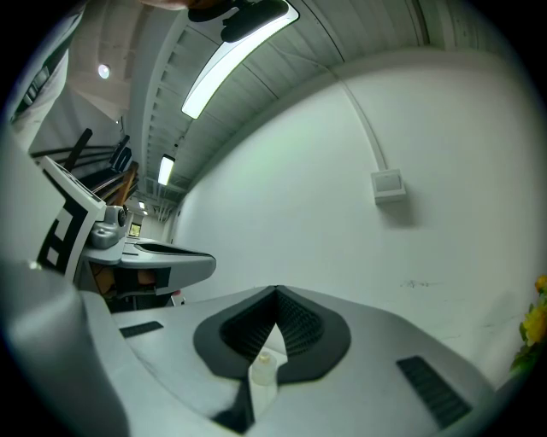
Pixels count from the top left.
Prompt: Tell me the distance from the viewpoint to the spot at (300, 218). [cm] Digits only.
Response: 47.9

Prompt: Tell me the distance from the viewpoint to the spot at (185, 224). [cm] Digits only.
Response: 172.7

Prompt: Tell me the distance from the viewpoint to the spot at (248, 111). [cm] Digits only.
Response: 113.1

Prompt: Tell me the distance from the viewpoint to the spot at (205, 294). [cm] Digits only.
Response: 80.9

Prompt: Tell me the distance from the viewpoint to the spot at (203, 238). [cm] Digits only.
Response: 106.8

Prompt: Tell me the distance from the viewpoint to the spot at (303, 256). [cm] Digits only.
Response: 42.5

